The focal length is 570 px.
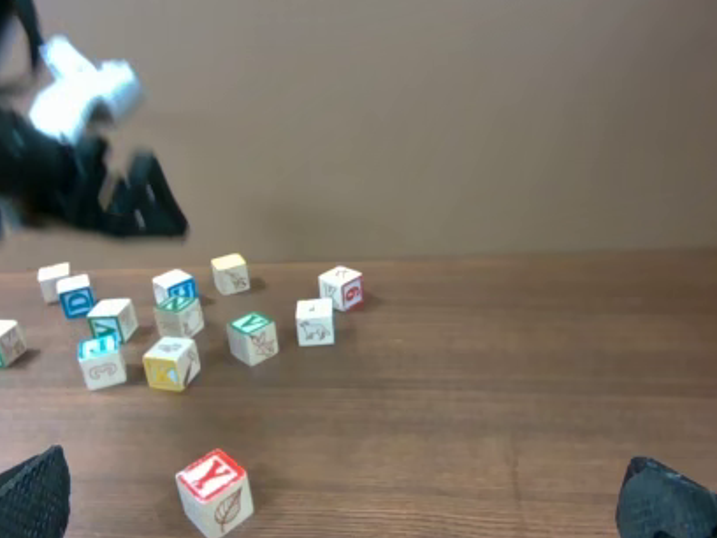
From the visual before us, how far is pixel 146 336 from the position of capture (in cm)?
52.0

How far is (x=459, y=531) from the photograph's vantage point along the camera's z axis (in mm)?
306

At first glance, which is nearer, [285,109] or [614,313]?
[614,313]

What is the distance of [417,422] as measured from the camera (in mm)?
389

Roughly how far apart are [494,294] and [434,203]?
12.8 centimetres

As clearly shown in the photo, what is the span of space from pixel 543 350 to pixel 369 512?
0.209m

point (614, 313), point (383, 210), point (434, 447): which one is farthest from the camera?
point (383, 210)

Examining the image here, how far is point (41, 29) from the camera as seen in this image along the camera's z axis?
0.568 meters

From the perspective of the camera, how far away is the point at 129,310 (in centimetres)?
51.7

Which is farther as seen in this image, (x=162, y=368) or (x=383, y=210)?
(x=383, y=210)

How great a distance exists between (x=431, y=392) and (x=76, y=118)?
1.020 ft

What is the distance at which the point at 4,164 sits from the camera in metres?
0.346

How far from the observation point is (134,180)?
38.2 cm

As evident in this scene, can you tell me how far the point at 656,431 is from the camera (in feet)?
1.205

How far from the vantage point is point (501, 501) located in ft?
1.061

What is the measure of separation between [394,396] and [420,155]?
0.283 m

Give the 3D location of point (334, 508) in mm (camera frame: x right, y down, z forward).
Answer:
(-14, 138, 326)

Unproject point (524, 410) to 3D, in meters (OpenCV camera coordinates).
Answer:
(0.114, 0.098, 0.394)

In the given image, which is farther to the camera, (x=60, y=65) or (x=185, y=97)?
(x=185, y=97)

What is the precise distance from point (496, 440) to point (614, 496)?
7.4 cm

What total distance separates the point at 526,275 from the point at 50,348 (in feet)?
1.520

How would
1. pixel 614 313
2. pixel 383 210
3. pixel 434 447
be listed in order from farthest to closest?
pixel 383 210, pixel 614 313, pixel 434 447

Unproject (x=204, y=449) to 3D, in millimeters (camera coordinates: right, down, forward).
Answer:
(-103, 121, 378)
